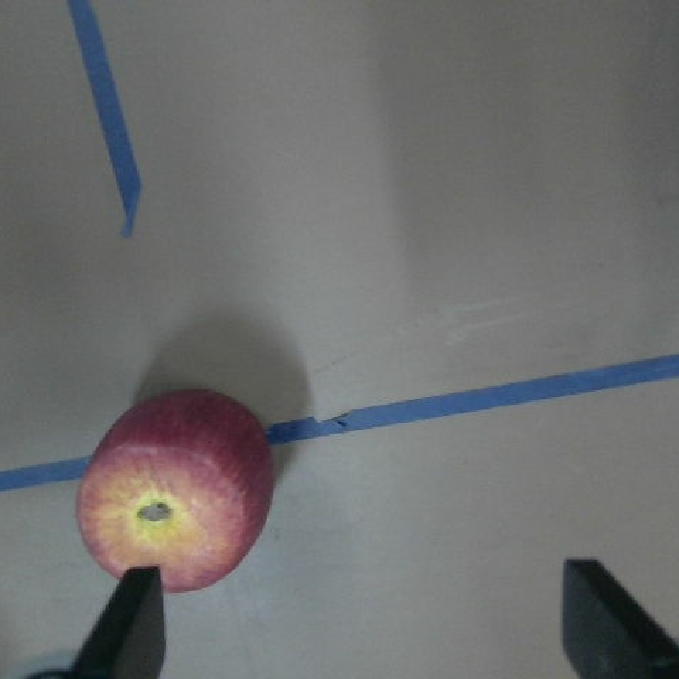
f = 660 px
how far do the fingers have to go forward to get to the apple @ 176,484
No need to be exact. 8cm
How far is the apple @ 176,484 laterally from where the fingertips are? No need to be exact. 6cm left
